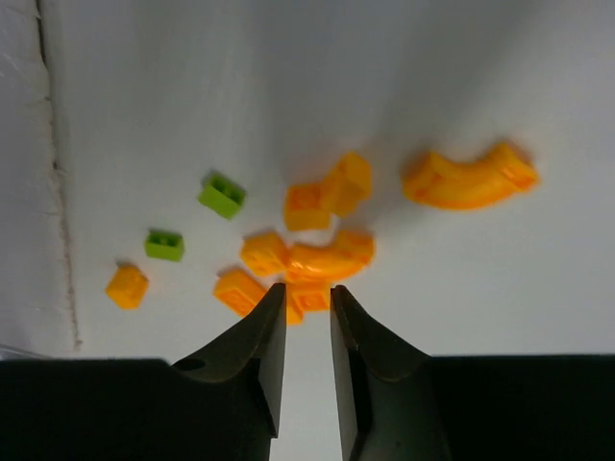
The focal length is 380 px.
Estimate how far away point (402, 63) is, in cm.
10.9
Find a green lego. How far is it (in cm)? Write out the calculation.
Location: (223, 196)
Opposite edges: (205, 185), (240, 208)
Size in the image = √((240 - 205)² + (208 - 185)²) = 42 px
Actual size ≈ 1.6 cm
Distance from the camera = focal length × actual size / size in the image = 380 × 1.6 / 42 = 14.5 cm
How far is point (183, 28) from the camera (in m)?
0.11
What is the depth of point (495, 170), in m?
0.12
